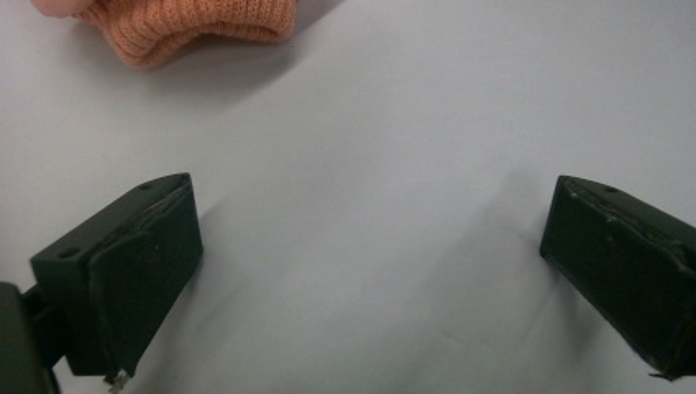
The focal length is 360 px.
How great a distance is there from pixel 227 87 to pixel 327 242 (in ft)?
0.20

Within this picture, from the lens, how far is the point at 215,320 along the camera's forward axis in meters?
0.09

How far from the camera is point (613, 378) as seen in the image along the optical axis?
8.1 centimetres

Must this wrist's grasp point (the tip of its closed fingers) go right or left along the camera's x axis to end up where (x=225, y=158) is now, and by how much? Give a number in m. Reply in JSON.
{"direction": "left", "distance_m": 0.046}

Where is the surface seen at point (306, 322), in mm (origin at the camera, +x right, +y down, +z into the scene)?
(-10, 31, 86)

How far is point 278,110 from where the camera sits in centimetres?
11.2

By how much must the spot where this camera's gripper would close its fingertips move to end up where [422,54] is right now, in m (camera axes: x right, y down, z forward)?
(0.016, -0.055, 0.009)

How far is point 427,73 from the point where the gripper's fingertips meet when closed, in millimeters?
51

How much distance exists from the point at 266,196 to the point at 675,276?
0.286 ft

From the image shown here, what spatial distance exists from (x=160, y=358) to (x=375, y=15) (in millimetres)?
126

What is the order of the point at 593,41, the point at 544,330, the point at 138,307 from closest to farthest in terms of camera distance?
1. the point at 138,307
2. the point at 544,330
3. the point at 593,41

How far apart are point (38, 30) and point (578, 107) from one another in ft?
0.61

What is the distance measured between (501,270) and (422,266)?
0.02m

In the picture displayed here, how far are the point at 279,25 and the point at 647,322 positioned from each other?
0.382ft

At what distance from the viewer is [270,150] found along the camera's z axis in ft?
0.35

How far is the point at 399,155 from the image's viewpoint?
106mm

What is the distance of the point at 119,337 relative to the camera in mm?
59

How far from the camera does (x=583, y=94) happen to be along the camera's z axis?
0.12 meters

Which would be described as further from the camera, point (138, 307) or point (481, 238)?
point (481, 238)

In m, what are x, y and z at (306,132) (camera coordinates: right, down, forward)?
(-0.012, -0.020, 0.109)

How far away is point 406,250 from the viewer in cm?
9.4

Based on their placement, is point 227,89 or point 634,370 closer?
point 634,370

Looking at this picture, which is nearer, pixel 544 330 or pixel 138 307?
pixel 138 307

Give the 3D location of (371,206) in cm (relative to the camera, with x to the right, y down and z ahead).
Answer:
(0.7, 0.3, 9.9)

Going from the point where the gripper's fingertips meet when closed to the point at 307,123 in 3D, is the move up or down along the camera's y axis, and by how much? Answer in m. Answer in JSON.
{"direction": "up", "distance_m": 0.029}

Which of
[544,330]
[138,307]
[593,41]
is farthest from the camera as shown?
[593,41]

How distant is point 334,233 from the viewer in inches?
3.77
